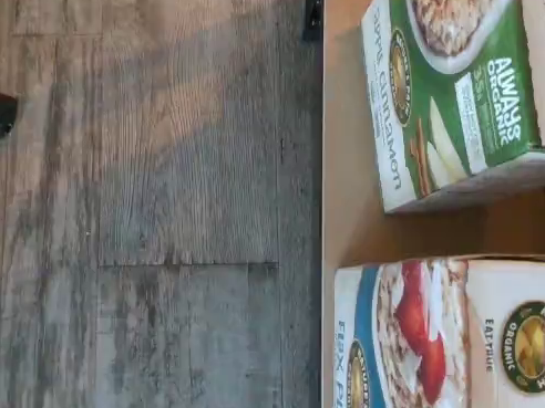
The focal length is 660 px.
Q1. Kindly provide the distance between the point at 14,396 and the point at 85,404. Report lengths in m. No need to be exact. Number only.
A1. 0.05

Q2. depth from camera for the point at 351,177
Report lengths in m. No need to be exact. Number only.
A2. 0.42

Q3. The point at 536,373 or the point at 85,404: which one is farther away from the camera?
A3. point at 85,404

